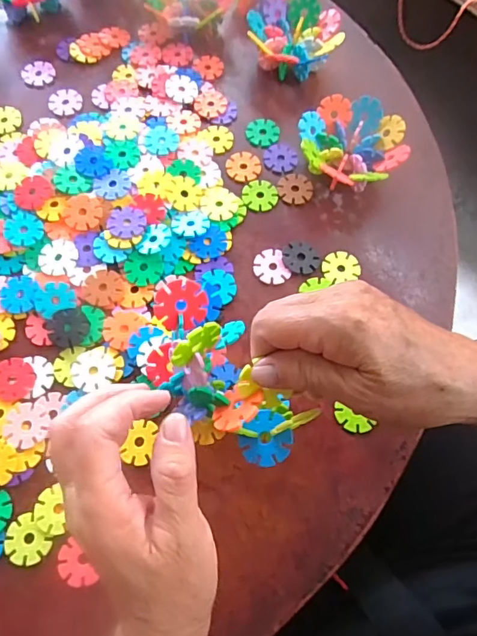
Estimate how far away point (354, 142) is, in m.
0.394
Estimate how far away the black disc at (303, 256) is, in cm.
39.3
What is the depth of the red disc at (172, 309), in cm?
28.1
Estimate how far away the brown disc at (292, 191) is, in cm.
42.4
